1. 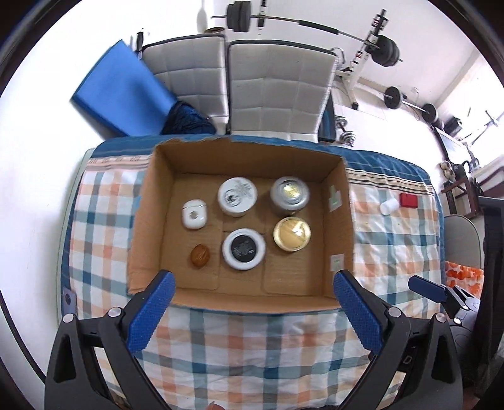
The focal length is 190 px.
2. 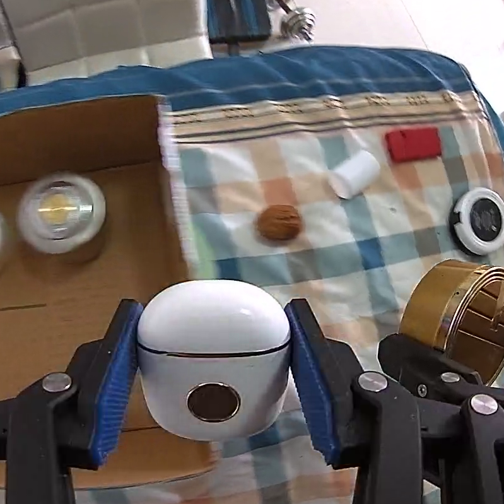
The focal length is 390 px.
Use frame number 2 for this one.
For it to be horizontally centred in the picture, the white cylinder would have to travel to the left.
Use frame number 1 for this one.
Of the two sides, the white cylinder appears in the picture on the right.
